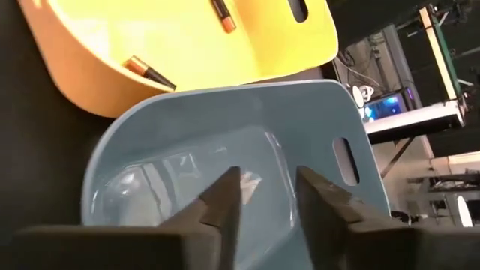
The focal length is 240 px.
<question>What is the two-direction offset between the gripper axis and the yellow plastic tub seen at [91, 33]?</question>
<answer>15 centimeters to the left; 7 centimeters up.</answer>
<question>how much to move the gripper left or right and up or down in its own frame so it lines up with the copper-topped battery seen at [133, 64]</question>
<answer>11 centimeters to the left; 4 centimeters up.</answer>
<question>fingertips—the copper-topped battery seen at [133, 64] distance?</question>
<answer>19 centimeters.</answer>
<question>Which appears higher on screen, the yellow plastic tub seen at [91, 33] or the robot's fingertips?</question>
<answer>The yellow plastic tub seen at [91, 33].</answer>
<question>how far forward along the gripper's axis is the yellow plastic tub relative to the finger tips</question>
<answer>14 centimeters.</answer>
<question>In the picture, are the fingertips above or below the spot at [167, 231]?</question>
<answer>Above.</answer>
